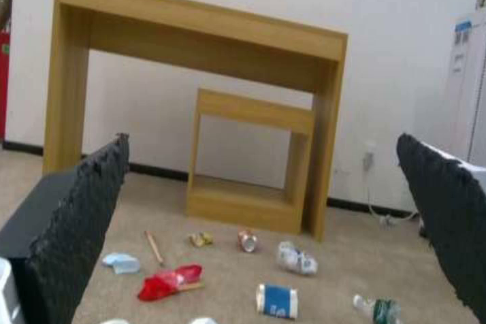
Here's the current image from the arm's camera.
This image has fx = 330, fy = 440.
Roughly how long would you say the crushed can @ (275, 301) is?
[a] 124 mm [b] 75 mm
[a]

